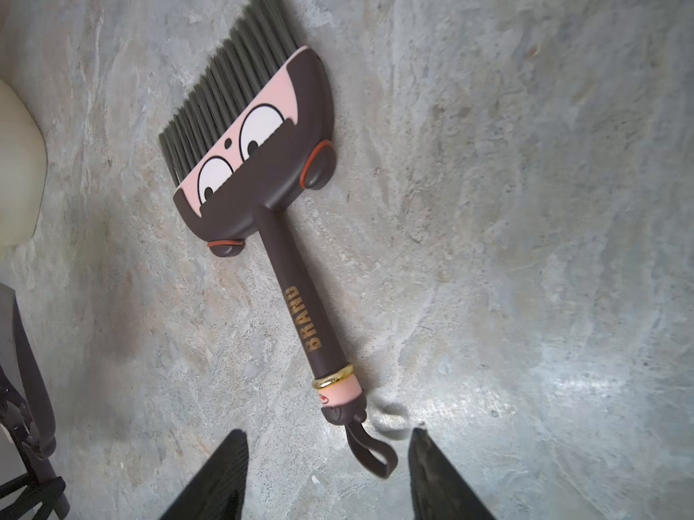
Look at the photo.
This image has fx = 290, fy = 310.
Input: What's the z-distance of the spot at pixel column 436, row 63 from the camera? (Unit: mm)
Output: The depth is 167 mm.
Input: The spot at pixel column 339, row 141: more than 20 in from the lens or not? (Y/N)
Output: N
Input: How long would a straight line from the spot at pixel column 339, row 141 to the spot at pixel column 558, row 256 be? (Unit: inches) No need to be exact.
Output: I get 5 in.
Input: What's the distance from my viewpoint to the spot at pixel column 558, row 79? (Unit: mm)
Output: Close to 148 mm.
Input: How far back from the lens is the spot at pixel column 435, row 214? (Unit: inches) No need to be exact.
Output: It's 7 in away.
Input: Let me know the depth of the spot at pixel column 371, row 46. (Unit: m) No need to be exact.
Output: Close to 0.18 m.
